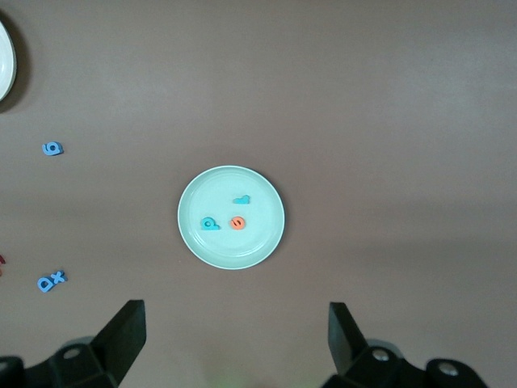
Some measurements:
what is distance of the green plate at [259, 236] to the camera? 598 mm
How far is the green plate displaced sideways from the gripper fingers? right by 13 mm
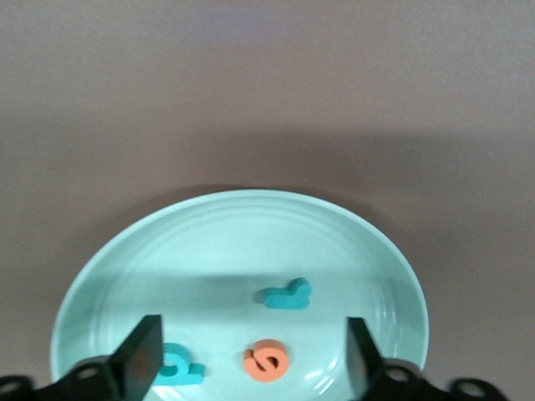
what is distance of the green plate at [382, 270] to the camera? 200 mm
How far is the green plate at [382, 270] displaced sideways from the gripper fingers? right by 67 mm
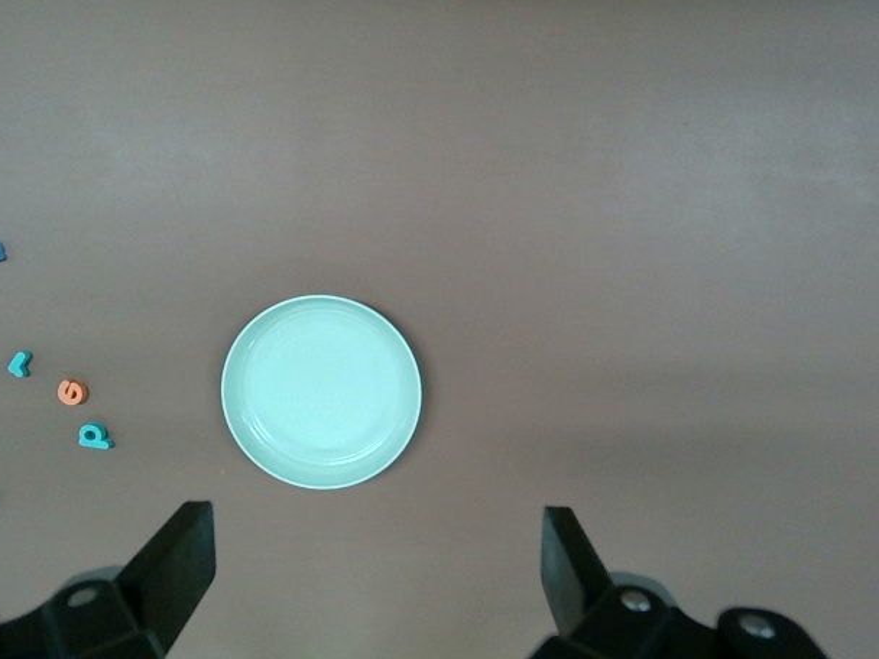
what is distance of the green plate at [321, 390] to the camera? 574 mm
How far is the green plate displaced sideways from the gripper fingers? left by 86 mm
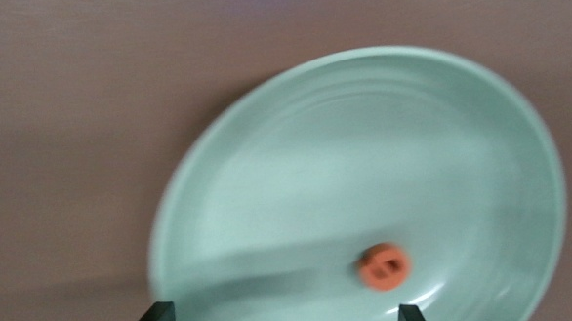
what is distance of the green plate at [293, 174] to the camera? 176 mm
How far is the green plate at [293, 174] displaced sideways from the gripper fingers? right by 1 mm
